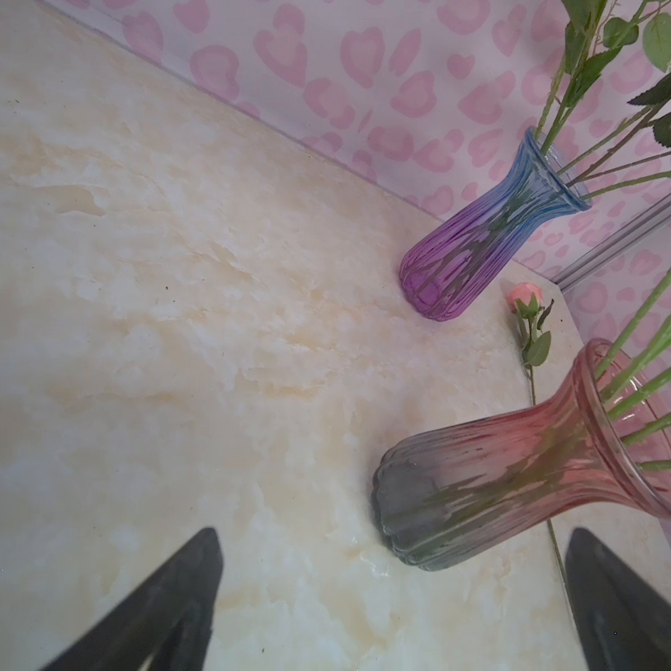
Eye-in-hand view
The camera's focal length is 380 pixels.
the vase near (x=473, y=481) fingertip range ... 18.4 cm.
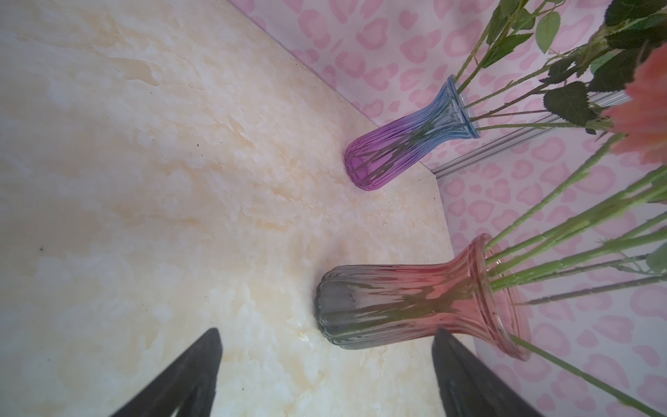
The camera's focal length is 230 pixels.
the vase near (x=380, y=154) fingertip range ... 38.1 cm.
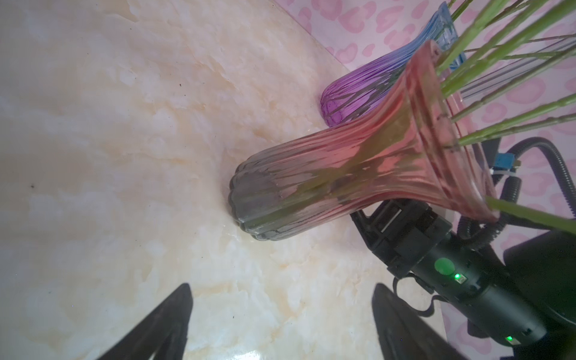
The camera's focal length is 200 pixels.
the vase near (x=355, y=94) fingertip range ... 36.9 cm.
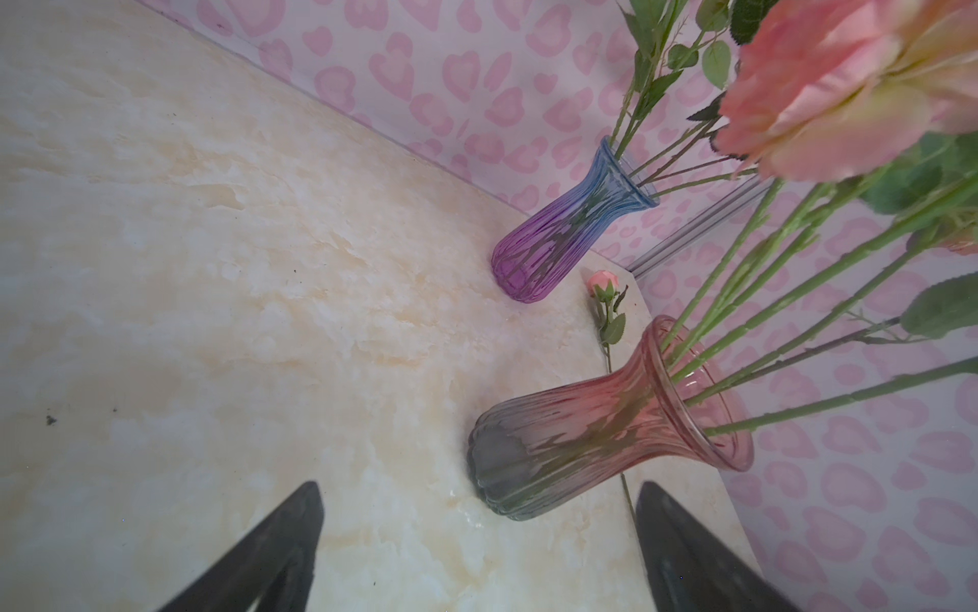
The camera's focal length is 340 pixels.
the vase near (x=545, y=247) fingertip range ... 40.3 cm.
